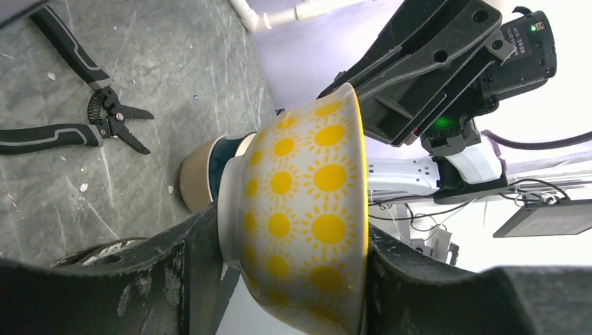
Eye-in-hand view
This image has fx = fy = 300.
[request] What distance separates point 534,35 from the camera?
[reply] 23.2 cm.
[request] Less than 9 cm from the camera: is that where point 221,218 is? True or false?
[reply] False.
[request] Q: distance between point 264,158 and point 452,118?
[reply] 26.8 cm.
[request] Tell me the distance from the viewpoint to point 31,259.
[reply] 21.5 cm.
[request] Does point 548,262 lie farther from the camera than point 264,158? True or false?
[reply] True.
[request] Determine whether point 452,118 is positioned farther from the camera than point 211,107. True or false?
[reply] False.
